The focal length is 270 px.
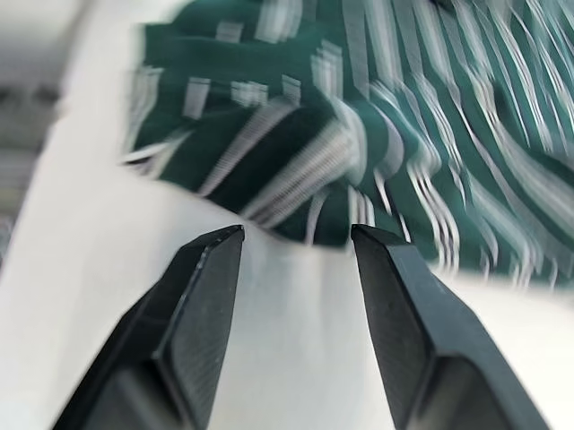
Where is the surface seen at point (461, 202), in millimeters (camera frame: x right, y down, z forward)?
(82, -12, 130)

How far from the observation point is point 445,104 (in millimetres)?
157

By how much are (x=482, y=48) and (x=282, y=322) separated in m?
0.196

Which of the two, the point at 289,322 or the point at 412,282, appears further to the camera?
the point at 289,322

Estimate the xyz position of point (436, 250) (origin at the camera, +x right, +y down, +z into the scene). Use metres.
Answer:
(0.062, 0.009, 0.115)

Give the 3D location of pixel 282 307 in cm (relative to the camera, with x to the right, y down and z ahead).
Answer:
(-0.2, 3.0, 10.3)

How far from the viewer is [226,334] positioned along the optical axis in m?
0.078

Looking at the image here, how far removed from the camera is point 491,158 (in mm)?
149

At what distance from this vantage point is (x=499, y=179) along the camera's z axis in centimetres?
14.5

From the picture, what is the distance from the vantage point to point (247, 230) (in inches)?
4.38

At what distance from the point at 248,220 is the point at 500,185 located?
13.4 cm

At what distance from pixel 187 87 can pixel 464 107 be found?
0.498 feet

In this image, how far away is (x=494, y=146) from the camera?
15.3cm

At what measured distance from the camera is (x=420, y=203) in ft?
0.394

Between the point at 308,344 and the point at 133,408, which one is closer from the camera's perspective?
the point at 133,408

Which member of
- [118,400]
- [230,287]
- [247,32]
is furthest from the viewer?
[247,32]

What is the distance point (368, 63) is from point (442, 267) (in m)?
0.113

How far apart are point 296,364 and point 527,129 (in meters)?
0.190

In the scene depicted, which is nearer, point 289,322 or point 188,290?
point 188,290

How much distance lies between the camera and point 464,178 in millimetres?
136

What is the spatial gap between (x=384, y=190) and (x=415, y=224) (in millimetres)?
20

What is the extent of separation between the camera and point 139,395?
0.180ft

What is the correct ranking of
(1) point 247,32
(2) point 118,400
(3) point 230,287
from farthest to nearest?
(1) point 247,32, (3) point 230,287, (2) point 118,400
